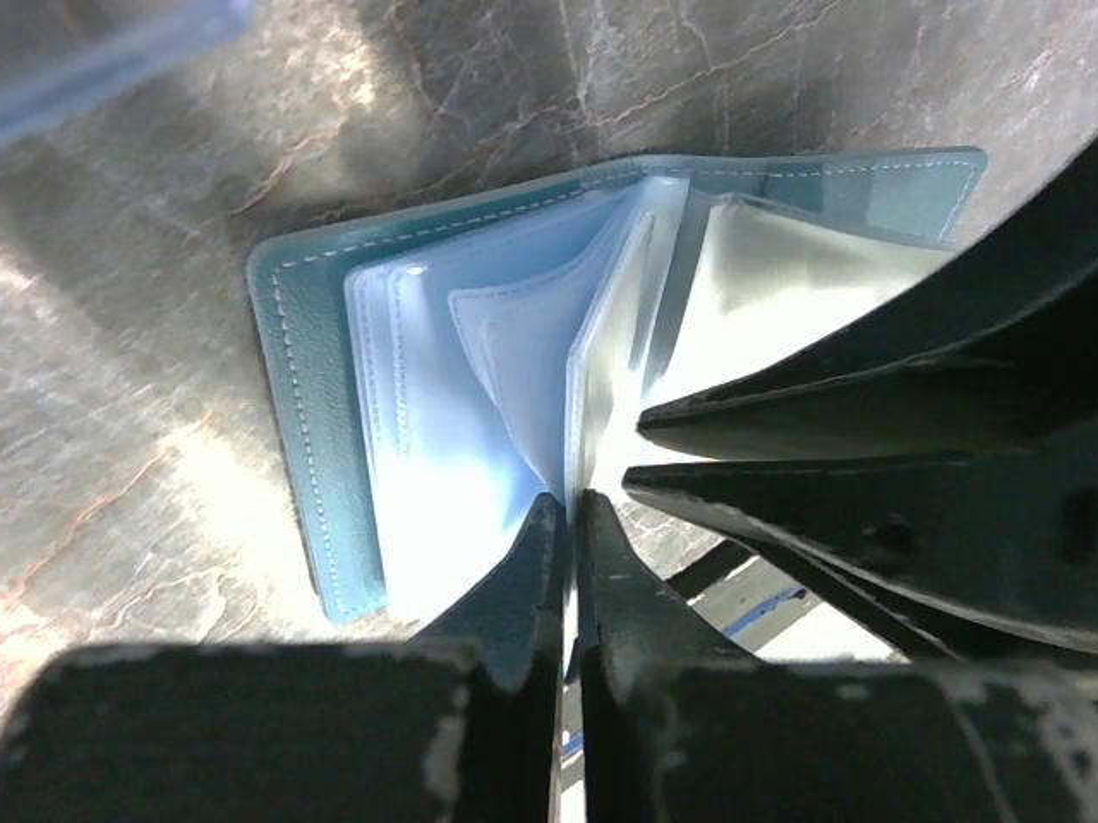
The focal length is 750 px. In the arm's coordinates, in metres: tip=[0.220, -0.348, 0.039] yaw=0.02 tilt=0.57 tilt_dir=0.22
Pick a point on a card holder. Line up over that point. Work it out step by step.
Card holder: pixel (618, 215)
Spot straight below the gripper: (516, 435)
Gap right in the image ≈ 0.026 m
Gap up in the image ≈ 0.045 m
Image right, in the arm's axes = (cos(yaw), sin(yaw)) = (cos(0.02), sin(0.02)) = (1.000, 0.020)
Image up, in the arm's axes = (-sin(yaw), cos(yaw)) = (-0.020, 1.000)
Move = gap right × image right + gap up × image up = 0.026 × (1.000, 0.020) + 0.045 × (-0.020, 1.000) = (0.025, 0.046) m
Goal = tip + move = (0.220, -0.348) + (0.025, 0.046) = (0.245, -0.302) m
Distance to move = √(0.025² + 0.046²) = 0.052 m
Lined up before moving (within 0.02 m)? 0.052 ≥ 0.02, so no
